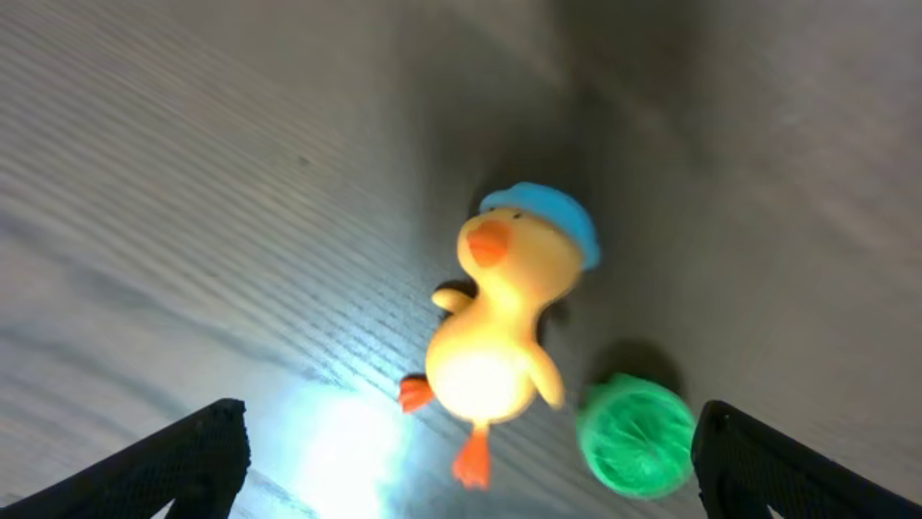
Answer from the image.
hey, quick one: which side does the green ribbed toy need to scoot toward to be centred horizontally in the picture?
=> left
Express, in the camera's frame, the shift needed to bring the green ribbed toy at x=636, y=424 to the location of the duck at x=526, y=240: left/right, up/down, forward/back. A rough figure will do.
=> left by 53mm, then up by 81mm, then back by 26mm
